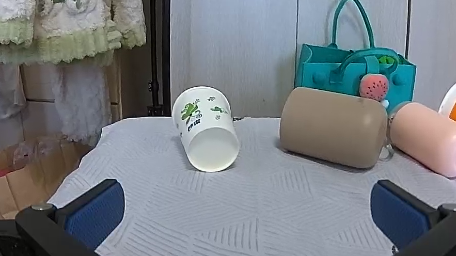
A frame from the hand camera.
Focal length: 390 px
If someone pokes the left side of the beige matte cylindrical bottle @ (323, 125) from the camera's perspective, does it slide farther or closer with respect to the white cup? Farther
Turn this picture through a full turn: is the teal bag @ (329, 69) then on the right or left of it? Right
Suppose the white cup is pushed on its left side, camera view. Does it slide toward the beige matte cylindrical bottle @ (323, 125)? Yes
With sorted(objs, key=lambda o: o.x), would the brown paper bag @ (30, 185) appear after or before a detection at the image's centre column? Before
